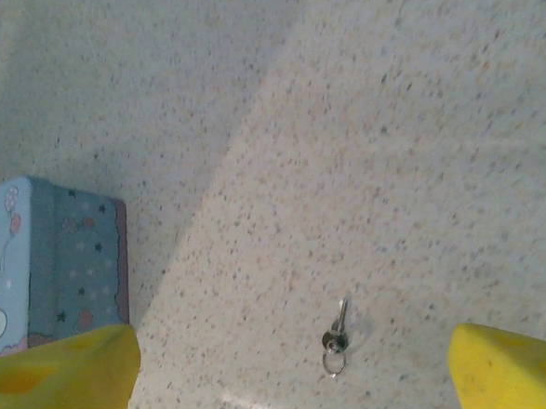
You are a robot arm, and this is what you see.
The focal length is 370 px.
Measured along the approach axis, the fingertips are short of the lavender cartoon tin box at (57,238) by 13.4 cm.
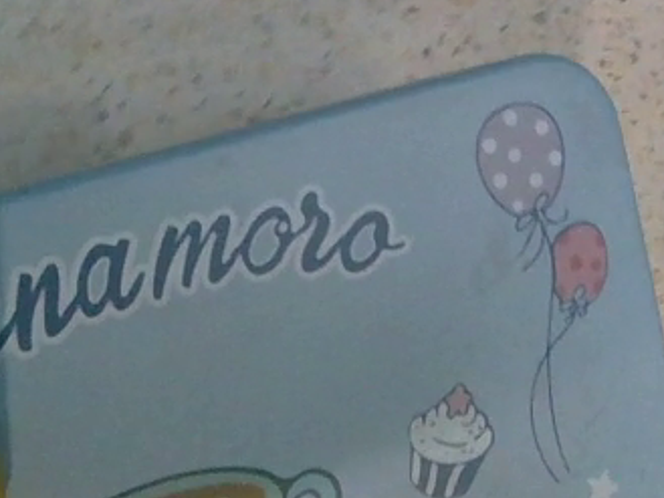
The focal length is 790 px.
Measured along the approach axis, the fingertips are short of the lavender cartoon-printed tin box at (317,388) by 1.8 cm.
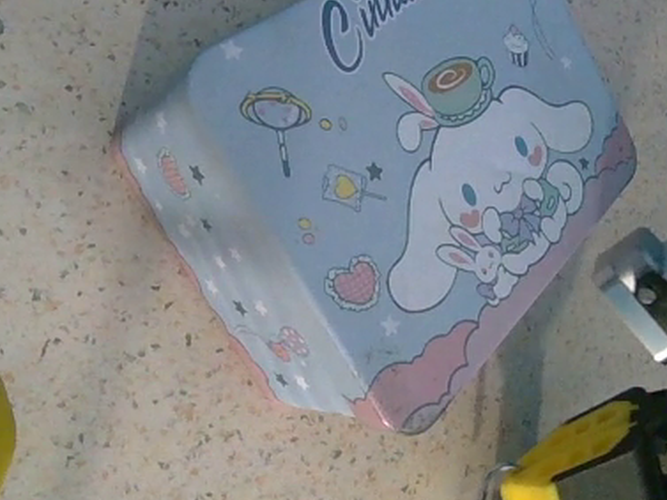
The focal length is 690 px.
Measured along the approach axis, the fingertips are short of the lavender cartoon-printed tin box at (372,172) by 11.8 cm.
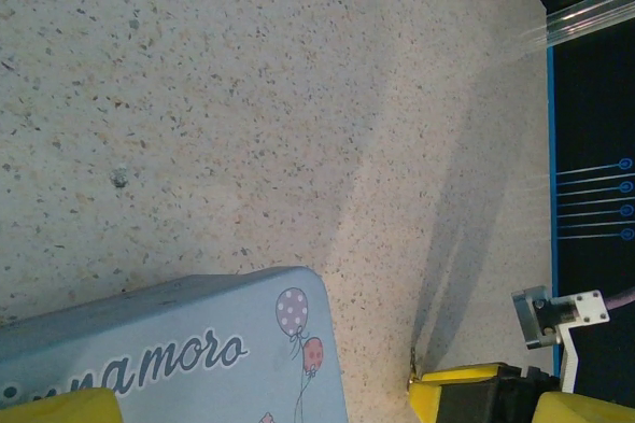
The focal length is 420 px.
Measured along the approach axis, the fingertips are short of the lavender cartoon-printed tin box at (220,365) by 3.1 cm.
